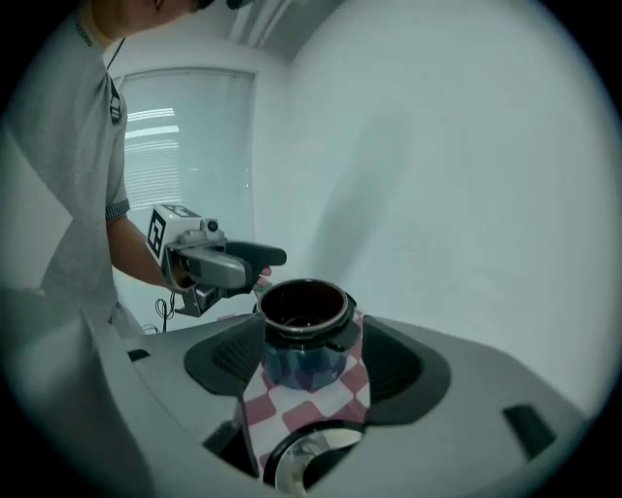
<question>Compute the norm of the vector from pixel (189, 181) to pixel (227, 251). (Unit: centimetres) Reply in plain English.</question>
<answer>The real-world distance between pixel (189, 181) and pixel (227, 251) is approximately 92.6 cm.</answer>
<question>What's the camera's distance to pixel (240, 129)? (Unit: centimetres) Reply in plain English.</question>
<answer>The distance between the lens and pixel (240, 129) is 80.7 cm.</answer>
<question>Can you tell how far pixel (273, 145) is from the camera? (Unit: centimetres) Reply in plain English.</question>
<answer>Pixel (273, 145) is at a depth of 94.2 cm.</answer>
